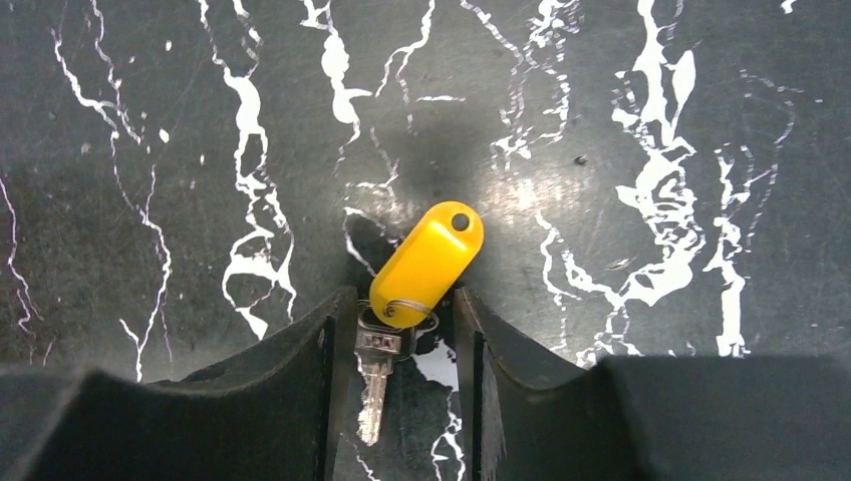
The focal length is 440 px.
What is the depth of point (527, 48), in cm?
14.5
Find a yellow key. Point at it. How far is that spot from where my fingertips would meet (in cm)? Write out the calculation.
Where the fingertips would meet: pixel (403, 296), depth ≈ 14.9 cm
Yellow key: pixel (430, 261), depth ≈ 13.4 cm
Forward = object depth - fingertip depth = 13.4 - 14.9 = -1.5 cm
Right of the fingertips ≈ 0.9 cm
Down from the fingertips ≈ -1.3 cm
Straight-line distance = sqrt(forward^2 + right^2 + down^2) = sqrt((-1.5)^2 + 0.9^2 + (-1.3)^2) = 2.2 cm
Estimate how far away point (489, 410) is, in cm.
7.2
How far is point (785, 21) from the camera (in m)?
0.143
